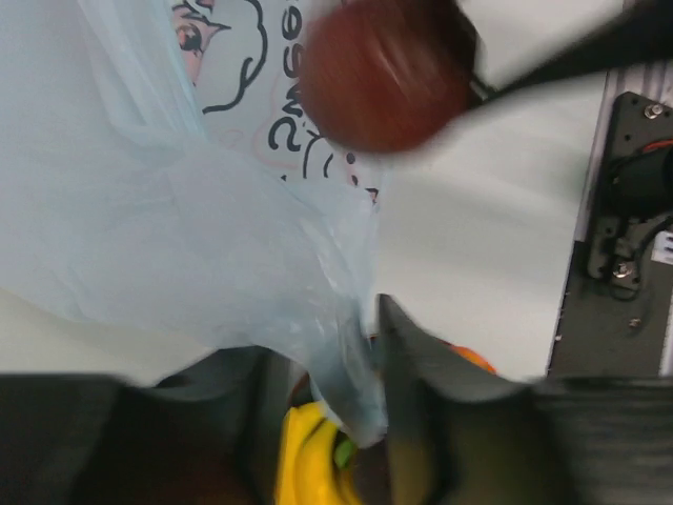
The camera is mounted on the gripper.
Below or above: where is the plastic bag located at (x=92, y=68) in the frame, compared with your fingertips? Above
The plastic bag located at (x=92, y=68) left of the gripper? Yes
